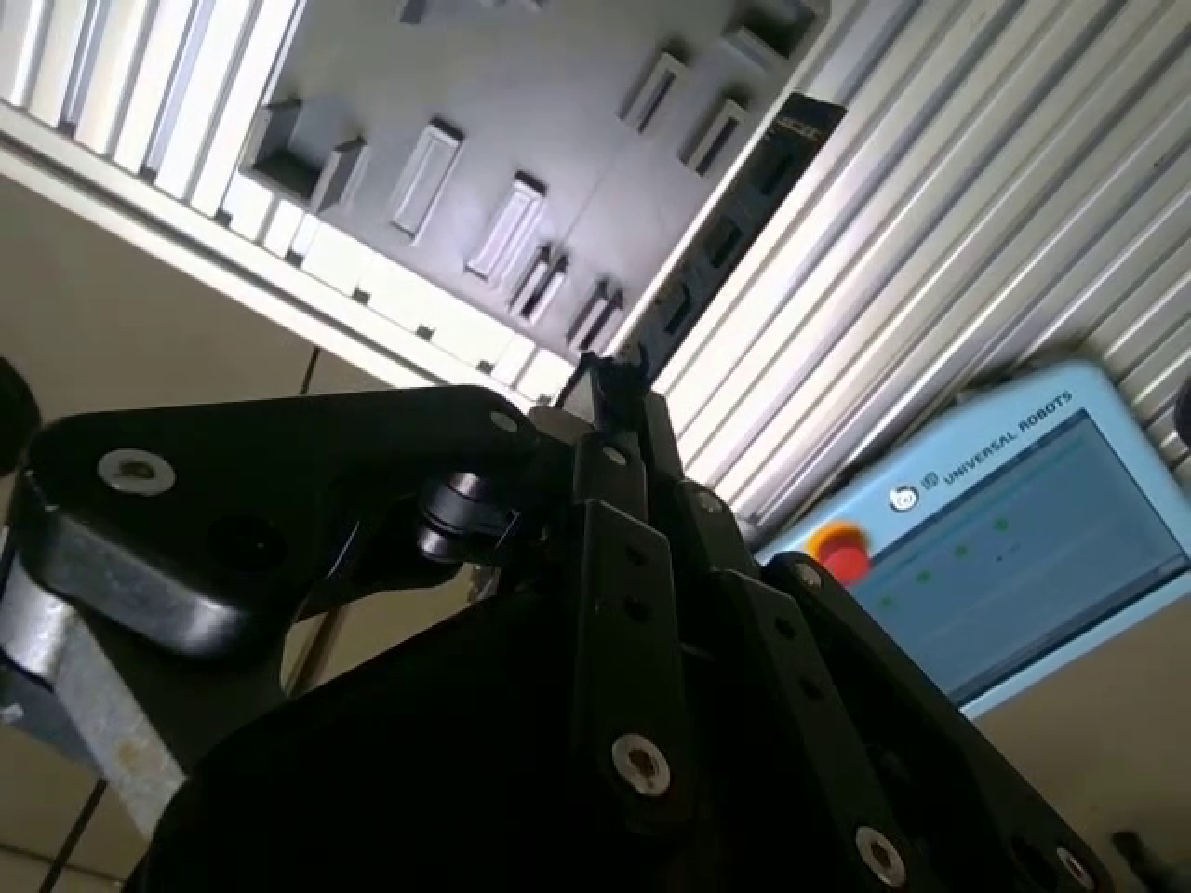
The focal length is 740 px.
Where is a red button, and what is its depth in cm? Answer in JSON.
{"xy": [842, 553], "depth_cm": 42.0}
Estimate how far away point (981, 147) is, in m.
0.368
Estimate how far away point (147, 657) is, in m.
0.067
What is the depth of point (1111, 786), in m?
1.858
